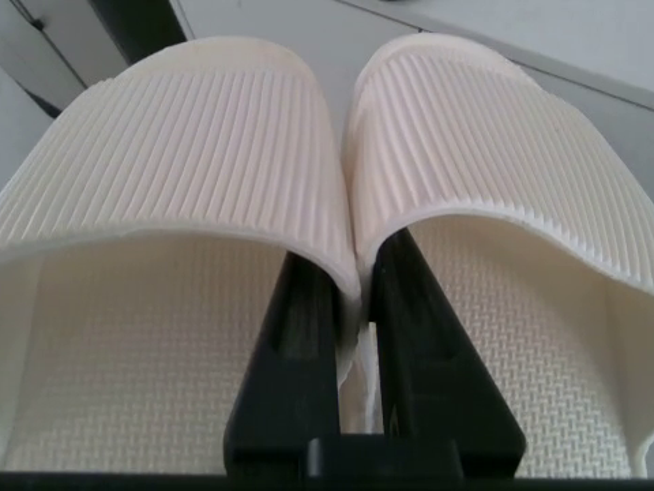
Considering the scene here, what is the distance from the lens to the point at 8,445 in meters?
0.12

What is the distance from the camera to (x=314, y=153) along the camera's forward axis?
0.12 metres

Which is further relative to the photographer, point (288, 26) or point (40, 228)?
point (288, 26)

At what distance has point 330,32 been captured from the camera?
370 millimetres

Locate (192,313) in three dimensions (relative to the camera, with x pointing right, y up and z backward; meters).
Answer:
(-0.043, -0.022, -0.143)

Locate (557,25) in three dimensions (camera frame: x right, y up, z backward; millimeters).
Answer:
(144, 137, -276)

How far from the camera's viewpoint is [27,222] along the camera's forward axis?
0.321 feet

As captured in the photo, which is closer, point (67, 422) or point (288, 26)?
point (67, 422)

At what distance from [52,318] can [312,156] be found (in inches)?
3.68

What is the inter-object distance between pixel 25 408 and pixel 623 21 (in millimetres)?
354

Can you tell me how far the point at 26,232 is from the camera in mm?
97

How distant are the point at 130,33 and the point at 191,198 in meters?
0.70

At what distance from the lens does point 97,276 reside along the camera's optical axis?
141 mm

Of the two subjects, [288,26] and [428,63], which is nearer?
[428,63]

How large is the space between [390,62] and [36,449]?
164mm

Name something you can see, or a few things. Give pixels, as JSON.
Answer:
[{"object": "white slippers", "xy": [334, 233]}]

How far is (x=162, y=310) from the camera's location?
5.61 inches

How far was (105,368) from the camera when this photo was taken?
0.434 feet
